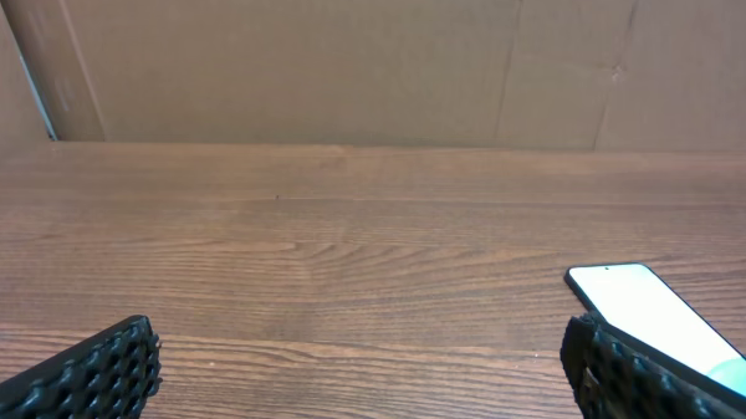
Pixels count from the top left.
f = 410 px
Is the phone less than 74 cm away from the gripper tips or not?
Answer: yep
